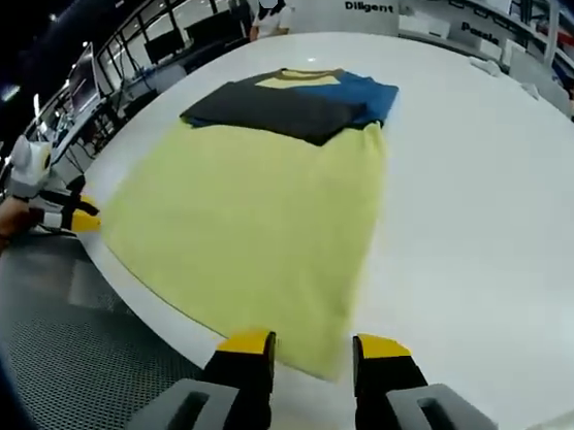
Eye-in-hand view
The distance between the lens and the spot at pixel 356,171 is 0.189 metres.
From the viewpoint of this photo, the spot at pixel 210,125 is 0.301 metres away.
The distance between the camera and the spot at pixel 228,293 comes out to 0.146 metres.
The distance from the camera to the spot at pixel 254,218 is 0.180 metres.
